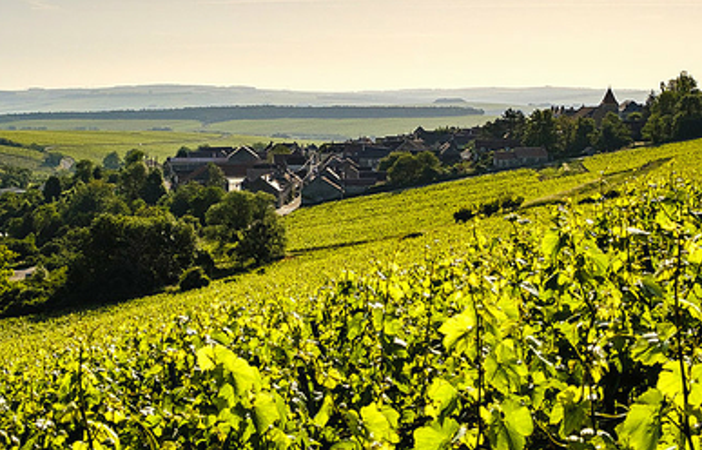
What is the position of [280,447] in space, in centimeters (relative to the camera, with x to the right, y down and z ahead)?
(-43, 134, 407)

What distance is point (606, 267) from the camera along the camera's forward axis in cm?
506

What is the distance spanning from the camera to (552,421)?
127 inches

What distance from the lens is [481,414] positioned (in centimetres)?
270

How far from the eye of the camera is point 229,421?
4.10m

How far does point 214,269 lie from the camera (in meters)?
58.7

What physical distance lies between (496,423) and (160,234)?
55.7 m

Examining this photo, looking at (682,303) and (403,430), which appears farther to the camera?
(403,430)

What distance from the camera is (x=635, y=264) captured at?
6.16m

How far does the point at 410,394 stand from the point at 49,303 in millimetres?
56428

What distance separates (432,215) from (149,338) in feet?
157

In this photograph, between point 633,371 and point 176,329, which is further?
point 176,329

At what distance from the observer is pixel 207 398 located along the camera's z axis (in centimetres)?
522

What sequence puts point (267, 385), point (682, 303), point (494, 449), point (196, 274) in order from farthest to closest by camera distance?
point (196, 274) → point (267, 385) → point (682, 303) → point (494, 449)

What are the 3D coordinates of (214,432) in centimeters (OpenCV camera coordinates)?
(-100, 151, 491)

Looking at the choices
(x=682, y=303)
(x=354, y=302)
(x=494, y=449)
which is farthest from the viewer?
(x=354, y=302)

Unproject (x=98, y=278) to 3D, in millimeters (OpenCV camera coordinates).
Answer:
(-21681, 4484, 56140)

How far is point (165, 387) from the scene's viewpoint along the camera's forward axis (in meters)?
7.53

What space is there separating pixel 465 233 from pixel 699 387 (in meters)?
28.2

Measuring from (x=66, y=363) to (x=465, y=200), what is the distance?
171 feet

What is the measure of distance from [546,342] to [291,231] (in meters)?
67.5

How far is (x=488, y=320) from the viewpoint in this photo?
279 centimetres

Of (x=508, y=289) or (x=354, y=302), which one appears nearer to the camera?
(x=508, y=289)
